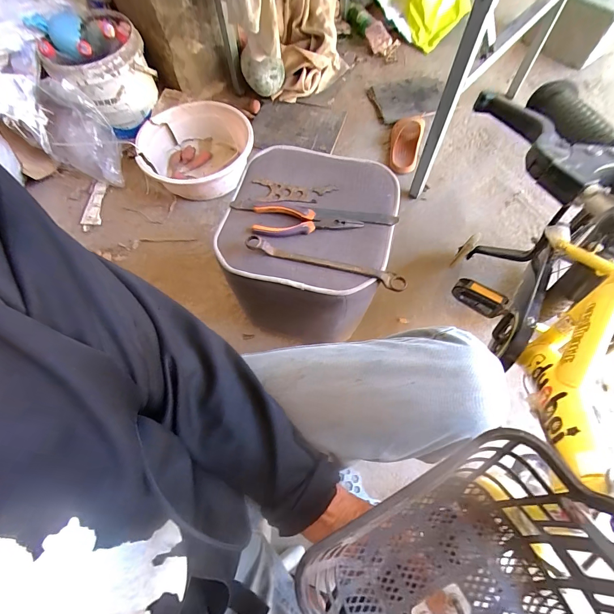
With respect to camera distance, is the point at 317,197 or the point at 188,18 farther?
the point at 188,18

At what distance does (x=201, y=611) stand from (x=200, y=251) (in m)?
0.777

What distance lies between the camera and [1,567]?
0.511 feet

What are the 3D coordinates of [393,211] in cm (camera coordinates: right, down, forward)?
(15.2, -16.8, 56.0)

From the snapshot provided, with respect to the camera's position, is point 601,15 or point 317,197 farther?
point 601,15

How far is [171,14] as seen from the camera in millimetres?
817

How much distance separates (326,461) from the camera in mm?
362

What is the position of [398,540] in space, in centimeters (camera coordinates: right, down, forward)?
(8.9, 22.6, 30.9)

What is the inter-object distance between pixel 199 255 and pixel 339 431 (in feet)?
2.267

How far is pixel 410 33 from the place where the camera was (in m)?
0.988

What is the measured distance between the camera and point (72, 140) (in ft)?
2.755

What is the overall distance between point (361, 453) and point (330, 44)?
3.841 feet

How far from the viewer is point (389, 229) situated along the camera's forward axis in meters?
0.548

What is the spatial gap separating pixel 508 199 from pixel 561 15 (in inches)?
18.04

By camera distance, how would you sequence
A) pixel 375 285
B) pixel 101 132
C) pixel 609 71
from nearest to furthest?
pixel 375 285
pixel 101 132
pixel 609 71

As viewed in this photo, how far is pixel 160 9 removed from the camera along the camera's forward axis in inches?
31.39

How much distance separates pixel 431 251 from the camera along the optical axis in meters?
0.939

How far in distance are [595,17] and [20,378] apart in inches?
57.39

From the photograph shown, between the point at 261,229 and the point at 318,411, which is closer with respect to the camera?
the point at 318,411

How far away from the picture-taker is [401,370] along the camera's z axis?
0.327m

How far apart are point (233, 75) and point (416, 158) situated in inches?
25.99

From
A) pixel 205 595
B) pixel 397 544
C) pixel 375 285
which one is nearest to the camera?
pixel 205 595

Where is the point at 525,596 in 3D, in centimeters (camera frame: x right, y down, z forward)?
(18.6, 24.7, 27.2)
